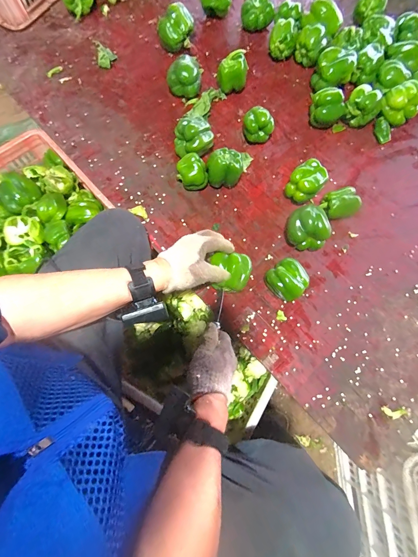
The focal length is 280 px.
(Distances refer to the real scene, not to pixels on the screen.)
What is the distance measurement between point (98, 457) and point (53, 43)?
0.96 m

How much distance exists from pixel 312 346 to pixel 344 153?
44.0 centimetres

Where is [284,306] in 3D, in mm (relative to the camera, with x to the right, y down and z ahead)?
(143, 53, 524)

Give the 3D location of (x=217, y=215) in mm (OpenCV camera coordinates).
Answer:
(17, -132, 580)

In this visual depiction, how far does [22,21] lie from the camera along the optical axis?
72.2 cm

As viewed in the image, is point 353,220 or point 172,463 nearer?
point 172,463

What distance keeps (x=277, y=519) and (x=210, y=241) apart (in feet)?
1.26

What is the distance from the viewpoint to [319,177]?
535mm

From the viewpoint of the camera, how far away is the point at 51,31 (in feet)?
2.41

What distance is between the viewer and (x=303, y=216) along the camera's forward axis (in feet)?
1.67

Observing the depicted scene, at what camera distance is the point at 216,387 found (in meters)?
0.41

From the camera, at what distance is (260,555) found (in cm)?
32.7

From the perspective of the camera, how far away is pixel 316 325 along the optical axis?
1.683 ft

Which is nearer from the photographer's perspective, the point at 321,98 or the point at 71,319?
the point at 71,319

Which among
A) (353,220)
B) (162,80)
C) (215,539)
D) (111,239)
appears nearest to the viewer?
(215,539)

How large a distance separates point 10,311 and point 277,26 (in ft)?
2.69

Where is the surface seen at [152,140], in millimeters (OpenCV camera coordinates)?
(-129, -318, 635)

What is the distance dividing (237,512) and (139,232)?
1.469 feet

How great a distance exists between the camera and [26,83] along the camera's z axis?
0.69 meters

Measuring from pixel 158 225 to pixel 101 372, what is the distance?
30.4 centimetres

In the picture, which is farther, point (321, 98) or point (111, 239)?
point (321, 98)

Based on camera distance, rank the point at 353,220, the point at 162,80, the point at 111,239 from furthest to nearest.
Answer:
the point at 162,80
the point at 353,220
the point at 111,239

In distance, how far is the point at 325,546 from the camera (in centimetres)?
31.9
